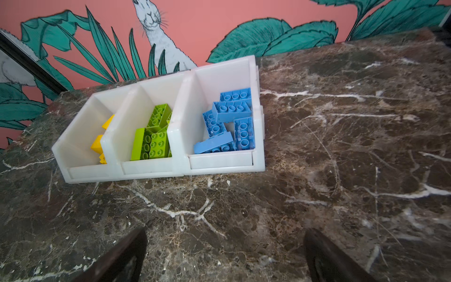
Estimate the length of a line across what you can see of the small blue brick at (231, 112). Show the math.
Physical size ≈ 3.7 cm
Edge pixels: (231, 101), (232, 121)
Size in pixels = √((232 − 231)² + (121 − 101)²) = 20 px
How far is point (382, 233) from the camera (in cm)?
16.8
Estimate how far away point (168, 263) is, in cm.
20.6
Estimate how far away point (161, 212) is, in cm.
24.6
